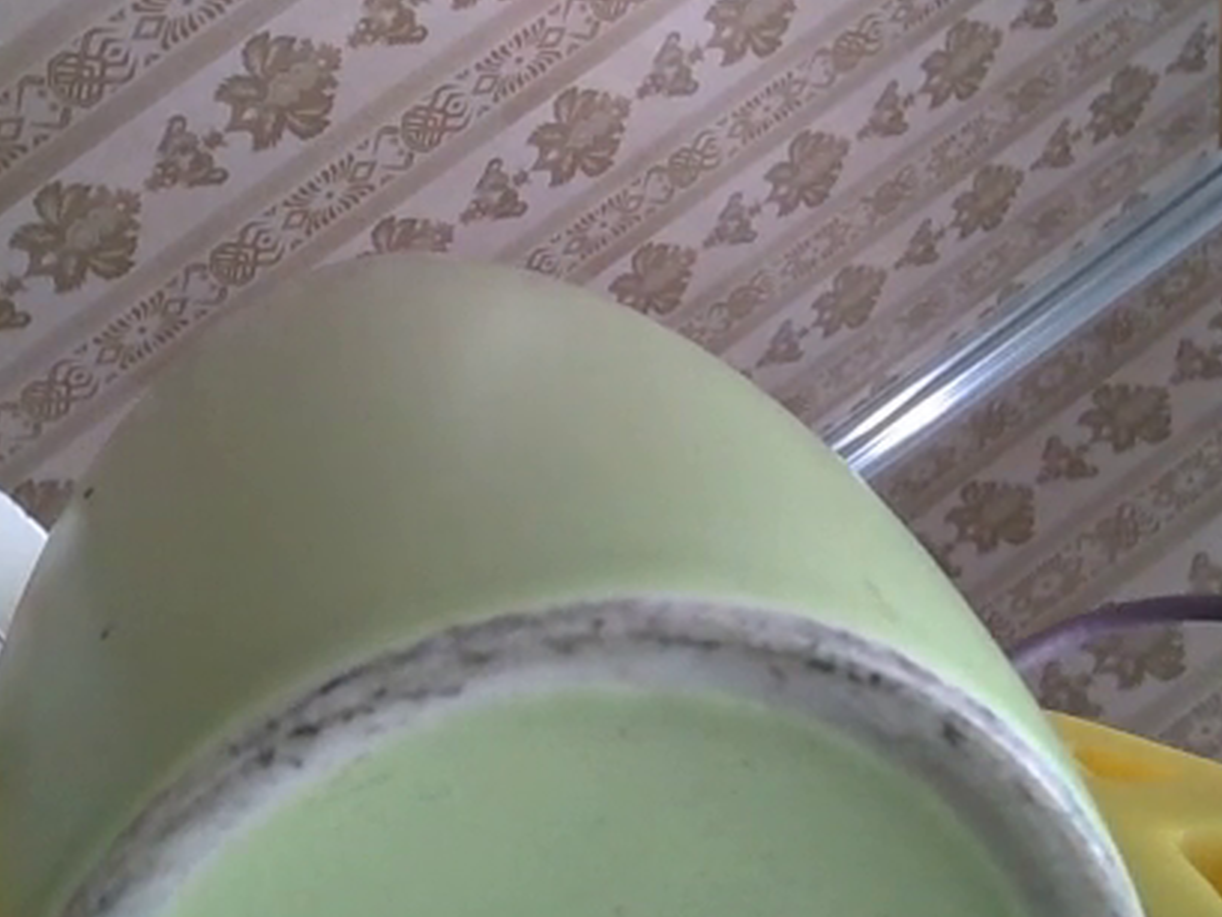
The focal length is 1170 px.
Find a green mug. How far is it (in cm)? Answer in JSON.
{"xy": [480, 696], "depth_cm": 5.1}
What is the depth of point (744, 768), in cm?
5.3
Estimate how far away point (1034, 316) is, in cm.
99.8
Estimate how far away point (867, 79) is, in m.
0.80
